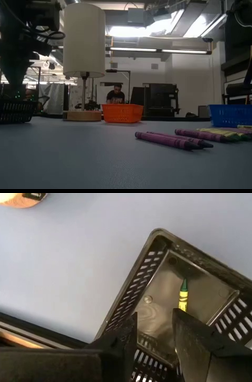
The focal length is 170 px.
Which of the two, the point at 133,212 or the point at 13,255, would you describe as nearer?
the point at 133,212

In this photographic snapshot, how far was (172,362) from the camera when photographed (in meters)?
0.220

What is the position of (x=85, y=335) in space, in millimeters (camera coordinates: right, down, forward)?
(-61, 71, 258)

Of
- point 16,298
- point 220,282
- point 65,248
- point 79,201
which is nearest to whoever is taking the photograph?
point 220,282

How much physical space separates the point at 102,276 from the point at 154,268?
2.71 inches

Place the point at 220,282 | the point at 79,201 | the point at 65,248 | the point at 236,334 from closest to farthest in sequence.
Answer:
the point at 236,334
the point at 220,282
the point at 79,201
the point at 65,248

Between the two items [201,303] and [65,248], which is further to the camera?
[65,248]

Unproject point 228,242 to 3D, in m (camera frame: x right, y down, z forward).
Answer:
(0.102, -0.045, 0.162)

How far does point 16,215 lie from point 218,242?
0.254 metres

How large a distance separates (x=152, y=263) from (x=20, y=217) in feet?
0.620

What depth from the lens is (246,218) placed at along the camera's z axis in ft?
0.497

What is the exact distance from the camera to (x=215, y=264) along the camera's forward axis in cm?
12.1

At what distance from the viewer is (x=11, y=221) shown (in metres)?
0.239

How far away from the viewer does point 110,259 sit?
0.209 metres

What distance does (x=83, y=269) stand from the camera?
0.226 m

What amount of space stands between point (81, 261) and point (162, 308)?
11.9cm

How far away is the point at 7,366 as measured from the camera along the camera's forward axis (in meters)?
0.037

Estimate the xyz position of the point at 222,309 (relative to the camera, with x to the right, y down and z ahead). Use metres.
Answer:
(0.106, 0.025, 0.180)

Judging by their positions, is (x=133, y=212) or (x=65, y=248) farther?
(x=65, y=248)

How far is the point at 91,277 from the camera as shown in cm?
22.5

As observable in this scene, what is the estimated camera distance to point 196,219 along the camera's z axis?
6.52 inches

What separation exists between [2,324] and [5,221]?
0.160 meters

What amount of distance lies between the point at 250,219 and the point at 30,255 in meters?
0.268
